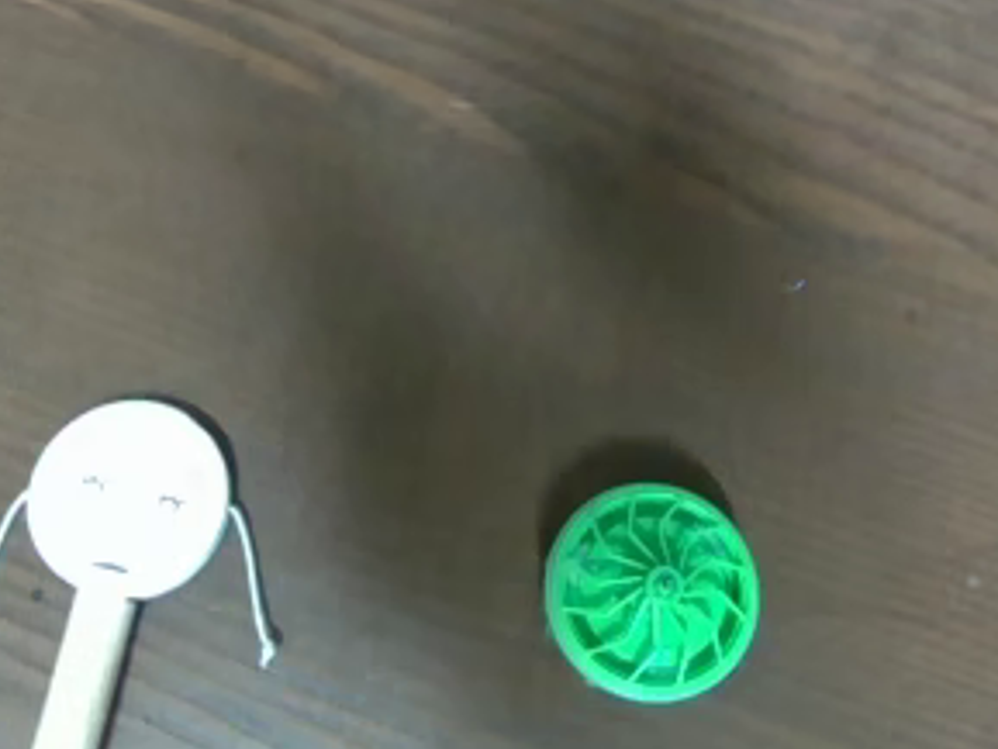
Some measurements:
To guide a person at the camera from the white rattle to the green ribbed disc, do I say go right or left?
right
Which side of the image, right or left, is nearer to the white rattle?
left
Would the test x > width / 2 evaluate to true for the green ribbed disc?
yes
